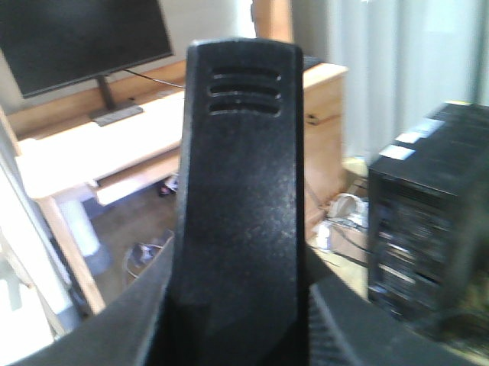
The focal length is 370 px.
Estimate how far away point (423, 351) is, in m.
0.063
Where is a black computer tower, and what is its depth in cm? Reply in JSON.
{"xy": [429, 179], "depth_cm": 98.9}
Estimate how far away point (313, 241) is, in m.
1.619
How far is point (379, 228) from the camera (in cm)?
114.3
